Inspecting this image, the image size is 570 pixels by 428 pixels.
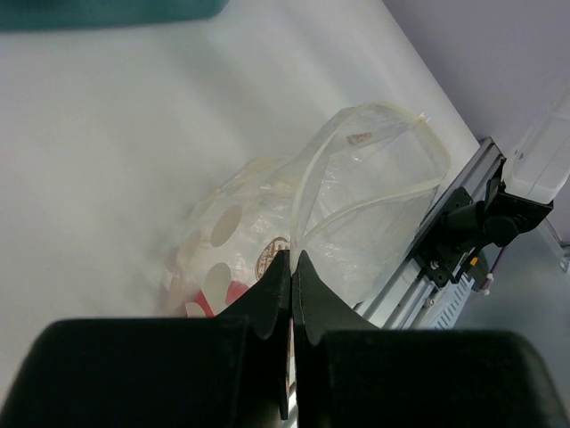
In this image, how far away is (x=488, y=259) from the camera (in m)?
0.580

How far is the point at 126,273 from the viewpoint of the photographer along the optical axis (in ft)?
0.962

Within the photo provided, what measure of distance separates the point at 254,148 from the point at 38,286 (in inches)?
9.63

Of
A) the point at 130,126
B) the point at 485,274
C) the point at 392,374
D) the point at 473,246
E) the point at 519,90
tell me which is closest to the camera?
the point at 392,374

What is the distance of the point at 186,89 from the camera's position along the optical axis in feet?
1.249

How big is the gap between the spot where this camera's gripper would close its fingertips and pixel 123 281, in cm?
20.2

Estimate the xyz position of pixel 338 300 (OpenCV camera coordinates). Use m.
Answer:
(0.013, 0.023, 0.094)

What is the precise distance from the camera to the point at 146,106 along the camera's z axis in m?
0.350

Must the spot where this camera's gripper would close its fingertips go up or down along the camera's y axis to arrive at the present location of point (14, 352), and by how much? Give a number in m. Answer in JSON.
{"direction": "down", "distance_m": 0.077}

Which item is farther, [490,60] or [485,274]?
[490,60]

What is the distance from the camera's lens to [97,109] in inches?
12.74

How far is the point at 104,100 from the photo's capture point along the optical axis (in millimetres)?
330

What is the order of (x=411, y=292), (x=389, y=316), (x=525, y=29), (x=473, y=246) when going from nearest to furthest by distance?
(x=389, y=316) < (x=411, y=292) < (x=473, y=246) < (x=525, y=29)

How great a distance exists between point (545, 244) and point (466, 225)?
34.9cm

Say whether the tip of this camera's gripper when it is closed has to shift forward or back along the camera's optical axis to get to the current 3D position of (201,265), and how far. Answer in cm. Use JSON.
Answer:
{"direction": "forward", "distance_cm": 17.5}

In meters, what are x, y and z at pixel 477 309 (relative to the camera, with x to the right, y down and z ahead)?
(0.286, 0.144, 0.523)

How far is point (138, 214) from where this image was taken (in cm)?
31.3

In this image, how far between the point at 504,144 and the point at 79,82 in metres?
0.762

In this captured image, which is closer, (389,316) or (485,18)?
(389,316)

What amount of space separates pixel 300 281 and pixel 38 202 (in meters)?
0.267

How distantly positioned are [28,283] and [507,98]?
2.617 ft

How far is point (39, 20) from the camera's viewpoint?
306mm

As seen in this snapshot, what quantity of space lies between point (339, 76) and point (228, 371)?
0.553m

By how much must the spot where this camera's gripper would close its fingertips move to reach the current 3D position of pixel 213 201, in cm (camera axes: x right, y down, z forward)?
(-7.8, -3.3, 20.4)

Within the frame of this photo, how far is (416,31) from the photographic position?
27.73 inches

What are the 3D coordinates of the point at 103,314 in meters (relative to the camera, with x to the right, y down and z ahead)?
(-0.148, 0.079, 0.275)

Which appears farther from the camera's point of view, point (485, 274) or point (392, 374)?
point (485, 274)
